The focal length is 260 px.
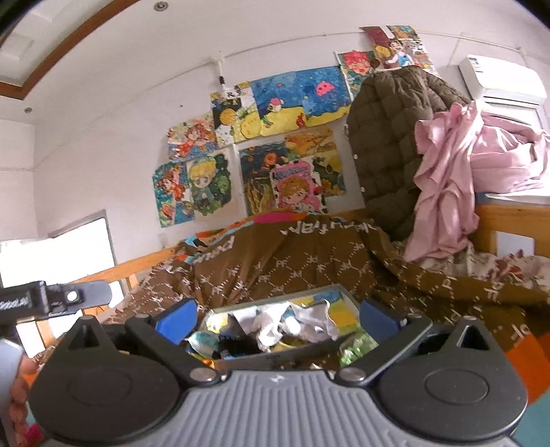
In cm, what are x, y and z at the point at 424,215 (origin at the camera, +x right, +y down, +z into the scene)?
(35.5, -5.6, 54.6)

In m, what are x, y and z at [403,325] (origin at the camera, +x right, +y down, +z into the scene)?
(0.047, 0.033, 0.084)

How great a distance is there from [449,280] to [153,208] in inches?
60.73

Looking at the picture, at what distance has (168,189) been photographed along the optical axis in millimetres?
1411

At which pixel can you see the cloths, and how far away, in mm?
[303,323], 403 mm

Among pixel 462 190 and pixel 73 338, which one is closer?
pixel 73 338

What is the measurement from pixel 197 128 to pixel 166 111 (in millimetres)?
291

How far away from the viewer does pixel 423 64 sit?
1.081 meters

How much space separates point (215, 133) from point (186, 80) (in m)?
0.471

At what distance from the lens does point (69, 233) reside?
1.612m

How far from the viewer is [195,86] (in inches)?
51.58

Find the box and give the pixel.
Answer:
[275, 298]

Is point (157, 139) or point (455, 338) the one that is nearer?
point (455, 338)

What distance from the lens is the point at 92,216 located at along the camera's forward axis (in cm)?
153.9

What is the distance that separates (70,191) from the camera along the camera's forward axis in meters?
1.556

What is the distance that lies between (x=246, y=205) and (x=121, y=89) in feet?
4.480

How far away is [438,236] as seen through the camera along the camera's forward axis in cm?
51.4

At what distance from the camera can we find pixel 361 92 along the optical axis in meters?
0.870

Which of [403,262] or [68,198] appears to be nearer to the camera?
[403,262]
